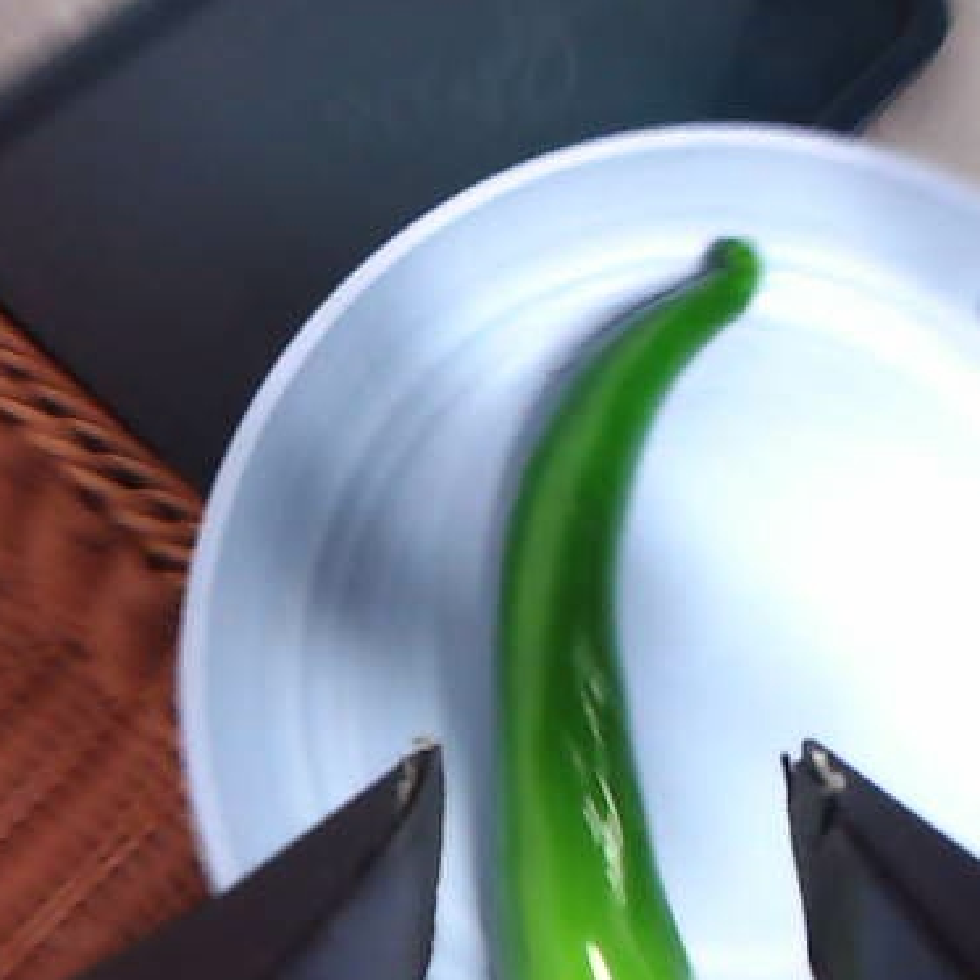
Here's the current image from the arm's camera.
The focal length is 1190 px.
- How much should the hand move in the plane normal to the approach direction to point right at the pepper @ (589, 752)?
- 0.6 cm to the left, then 3.8 cm down.
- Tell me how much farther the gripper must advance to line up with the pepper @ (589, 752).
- About 7.1 cm.
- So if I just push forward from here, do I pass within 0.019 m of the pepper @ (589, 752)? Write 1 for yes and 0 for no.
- 0
